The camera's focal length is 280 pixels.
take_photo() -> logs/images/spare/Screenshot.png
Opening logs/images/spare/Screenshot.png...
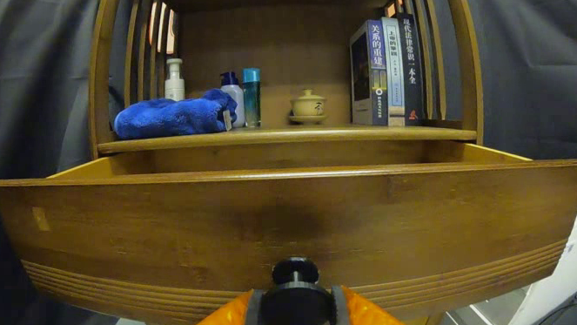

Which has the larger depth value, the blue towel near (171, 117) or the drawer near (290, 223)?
the blue towel

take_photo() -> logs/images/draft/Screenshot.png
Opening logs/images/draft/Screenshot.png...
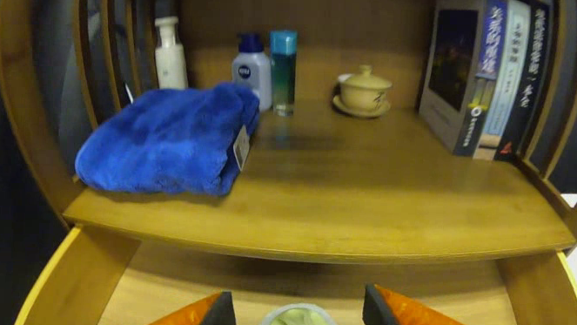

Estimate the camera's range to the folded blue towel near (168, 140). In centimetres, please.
25 cm

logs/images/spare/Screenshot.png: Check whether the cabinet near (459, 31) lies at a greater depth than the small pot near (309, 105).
no

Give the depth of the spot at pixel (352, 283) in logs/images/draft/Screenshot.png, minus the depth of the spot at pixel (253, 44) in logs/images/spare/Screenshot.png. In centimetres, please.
-38 cm

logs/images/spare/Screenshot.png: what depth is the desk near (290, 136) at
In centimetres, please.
35 cm

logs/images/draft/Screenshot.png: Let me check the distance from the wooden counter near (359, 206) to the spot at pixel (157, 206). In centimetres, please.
19 cm

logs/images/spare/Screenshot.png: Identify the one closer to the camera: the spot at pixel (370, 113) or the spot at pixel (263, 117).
the spot at pixel (370, 113)

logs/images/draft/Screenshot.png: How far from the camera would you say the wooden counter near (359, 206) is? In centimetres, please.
25 cm

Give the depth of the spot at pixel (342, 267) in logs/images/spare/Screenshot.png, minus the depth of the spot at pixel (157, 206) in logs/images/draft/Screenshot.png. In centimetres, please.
-9 cm

